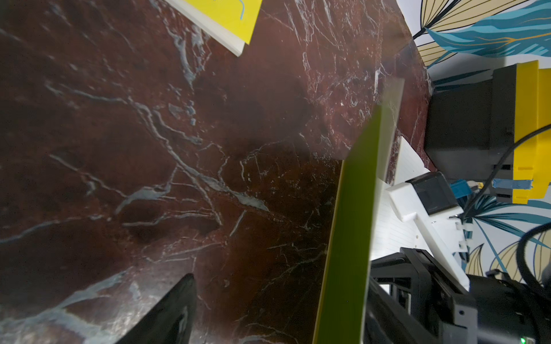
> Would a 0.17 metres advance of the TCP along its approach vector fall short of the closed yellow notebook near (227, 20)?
no
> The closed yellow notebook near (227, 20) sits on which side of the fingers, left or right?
left
